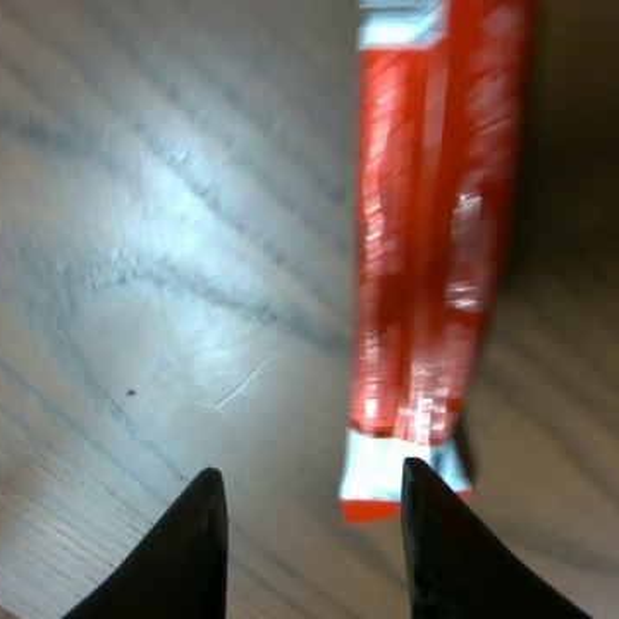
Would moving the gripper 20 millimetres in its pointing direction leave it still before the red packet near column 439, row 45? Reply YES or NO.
YES

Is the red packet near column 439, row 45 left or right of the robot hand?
right

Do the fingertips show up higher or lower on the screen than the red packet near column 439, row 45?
lower

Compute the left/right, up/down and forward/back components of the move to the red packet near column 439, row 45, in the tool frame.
right: 25 millimetres, up: 72 millimetres, forward: 40 millimetres

